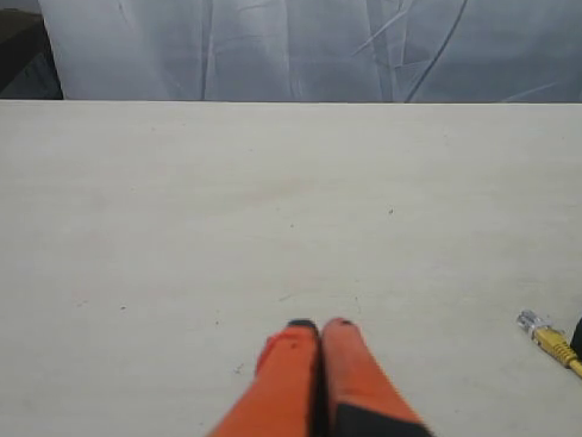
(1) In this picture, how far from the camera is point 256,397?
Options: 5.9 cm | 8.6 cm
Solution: 8.6 cm
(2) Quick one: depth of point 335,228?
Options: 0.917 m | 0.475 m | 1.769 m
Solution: 0.475 m
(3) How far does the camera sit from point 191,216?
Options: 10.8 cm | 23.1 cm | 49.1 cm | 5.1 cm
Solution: 49.1 cm
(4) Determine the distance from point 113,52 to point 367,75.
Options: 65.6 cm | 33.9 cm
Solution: 33.9 cm
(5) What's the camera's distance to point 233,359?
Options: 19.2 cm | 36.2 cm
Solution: 36.2 cm
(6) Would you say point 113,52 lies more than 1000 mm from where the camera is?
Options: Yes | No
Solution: No
